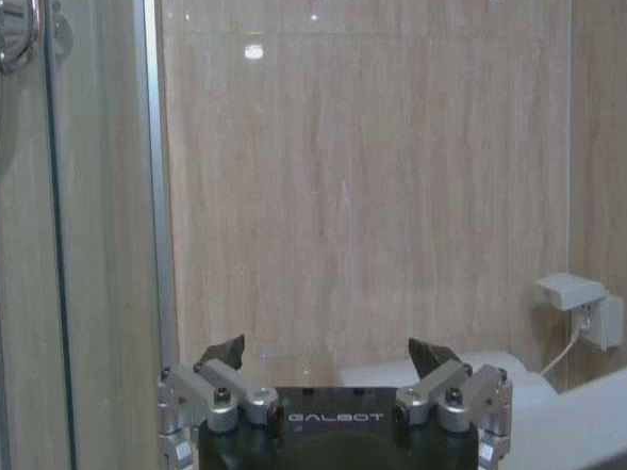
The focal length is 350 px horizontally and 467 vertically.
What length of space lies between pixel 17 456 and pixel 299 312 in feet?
1.72

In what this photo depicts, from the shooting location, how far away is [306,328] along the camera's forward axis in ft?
2.60

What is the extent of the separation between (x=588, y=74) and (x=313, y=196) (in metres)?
0.72

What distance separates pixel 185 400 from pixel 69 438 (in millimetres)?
364

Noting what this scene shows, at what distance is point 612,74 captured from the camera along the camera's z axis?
2.583 ft

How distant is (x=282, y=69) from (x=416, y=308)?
53.0 cm

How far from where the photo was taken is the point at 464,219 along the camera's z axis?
849 mm

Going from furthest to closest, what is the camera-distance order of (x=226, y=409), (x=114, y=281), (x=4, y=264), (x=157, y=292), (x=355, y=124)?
(x=355, y=124) > (x=157, y=292) > (x=114, y=281) > (x=4, y=264) > (x=226, y=409)

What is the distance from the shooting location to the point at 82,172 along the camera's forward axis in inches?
18.29

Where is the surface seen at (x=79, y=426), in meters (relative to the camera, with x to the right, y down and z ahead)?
(-0.287, 0.176, 0.414)

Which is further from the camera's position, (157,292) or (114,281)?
(157,292)

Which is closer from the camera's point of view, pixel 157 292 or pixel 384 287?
pixel 157 292

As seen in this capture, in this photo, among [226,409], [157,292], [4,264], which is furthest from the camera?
[157,292]

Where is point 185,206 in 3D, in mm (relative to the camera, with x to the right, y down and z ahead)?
(-285, -47, 759)

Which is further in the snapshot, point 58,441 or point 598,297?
point 598,297

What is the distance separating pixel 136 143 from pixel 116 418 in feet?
1.25

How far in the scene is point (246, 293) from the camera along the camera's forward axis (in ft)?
2.54

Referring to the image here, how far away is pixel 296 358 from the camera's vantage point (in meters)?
0.79

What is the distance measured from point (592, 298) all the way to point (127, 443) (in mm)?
981

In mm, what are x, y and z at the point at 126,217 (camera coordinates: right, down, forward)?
(-332, -22, 604)

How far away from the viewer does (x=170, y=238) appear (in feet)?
2.45

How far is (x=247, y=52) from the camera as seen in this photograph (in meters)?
0.78

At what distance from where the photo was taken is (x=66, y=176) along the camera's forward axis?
427 millimetres
